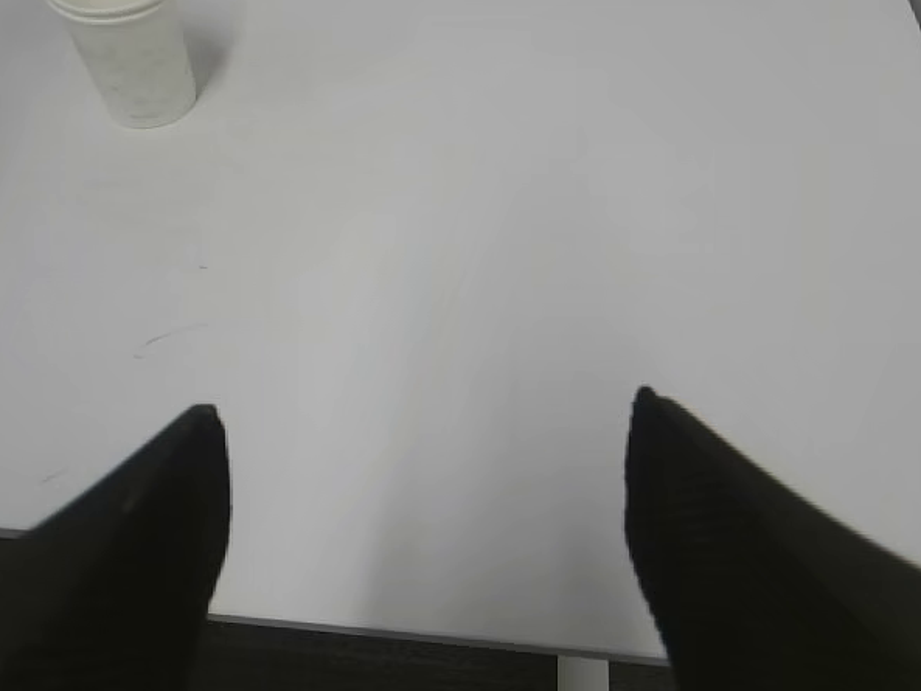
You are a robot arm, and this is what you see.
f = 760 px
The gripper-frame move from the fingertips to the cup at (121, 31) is 15 cm left, 3 cm up and 31 cm forward.
